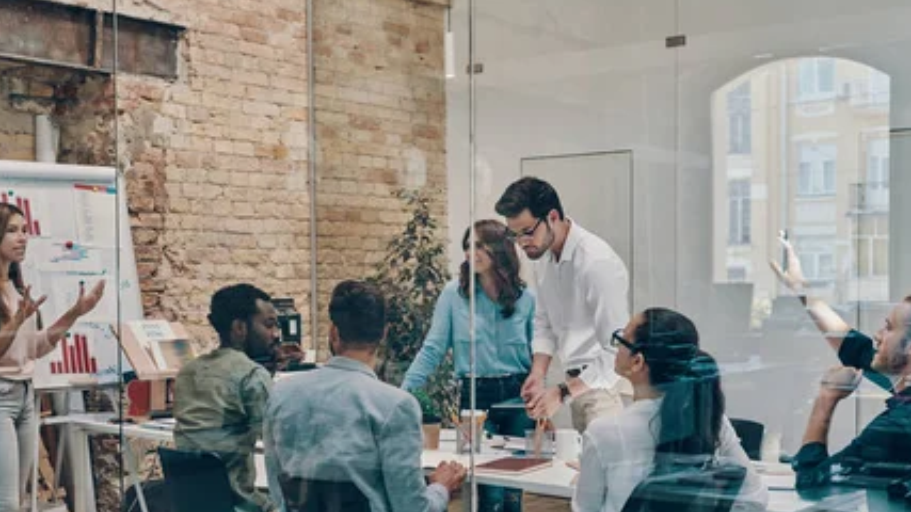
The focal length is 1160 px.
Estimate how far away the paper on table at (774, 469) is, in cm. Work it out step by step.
Endpoints: (752, 467), (793, 470)
Real size ≈ 8.7 cm
Size in the image = √((793 − 752)² + (470 − 467)²) = 41 px
Depth = focal length × real size ÷ size in the image = 1160 × 8.7 ÷ 41 = 246.1 cm
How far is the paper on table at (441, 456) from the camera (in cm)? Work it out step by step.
Endpoints: (420, 460), (469, 460)
Real size ≈ 13.2 cm
Size in the image = 469 − 420 = 49 px
Depth = focal length × real size ÷ size in the image = 1160 × 13.2 ÷ 49 = 312.5 cm
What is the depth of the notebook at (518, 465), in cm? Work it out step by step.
Endpoints: (478, 465), (549, 465)
Real size ≈ 17.8 cm
Size in the image = 549 − 478 = 71 px
Depth = focal length × real size ÷ size in the image = 1160 × 17.8 ÷ 71 = 290.8 cm
